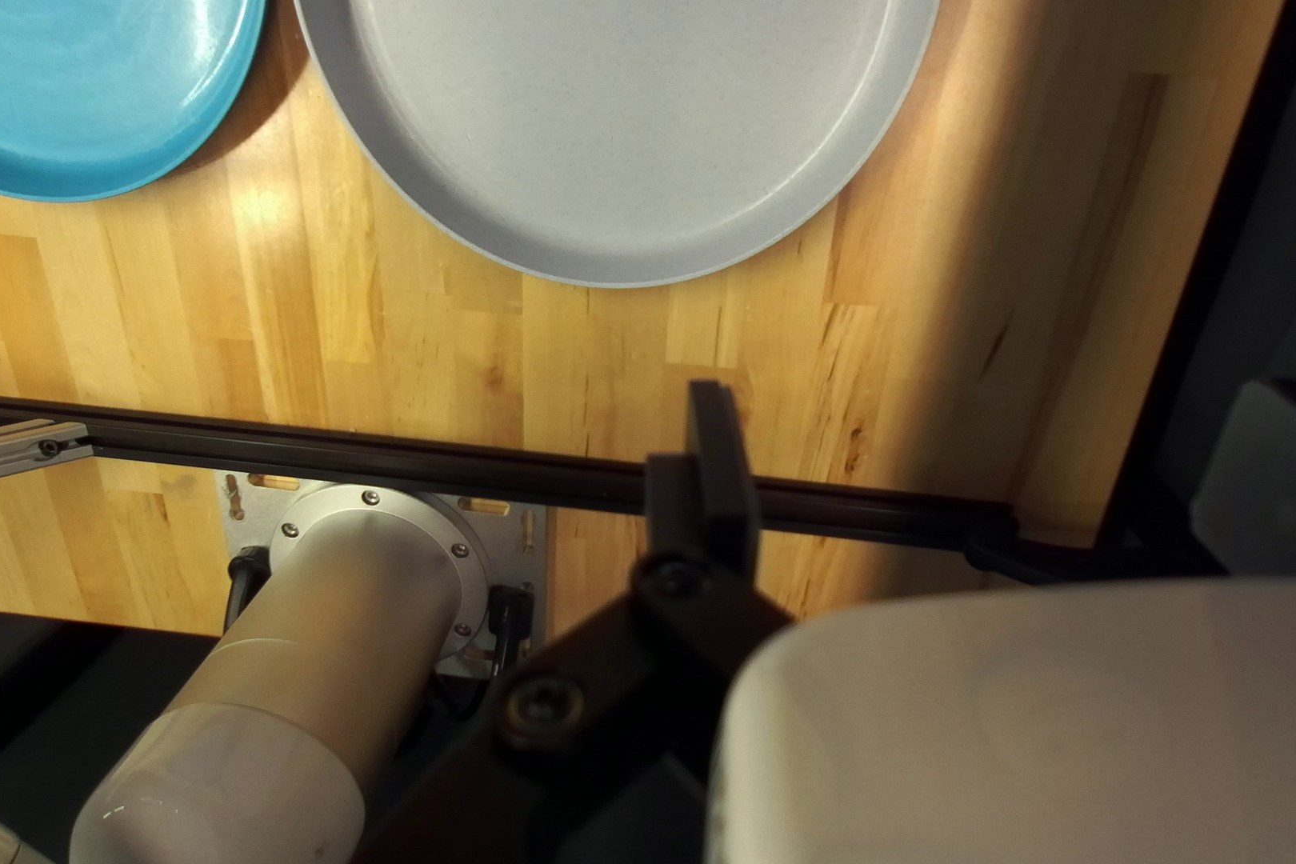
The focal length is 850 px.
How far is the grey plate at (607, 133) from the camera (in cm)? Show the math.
True size ≈ 21.4 cm
Opposite edges: (362, 144), (877, 144)
Size in the image = 877 − 362 = 515 px
Depth = focal length × true size / size in the image = 850 × 21.4 / 515 = 35.3 cm
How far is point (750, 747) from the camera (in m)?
0.070
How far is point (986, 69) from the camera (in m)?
0.342
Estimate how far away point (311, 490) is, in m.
0.468
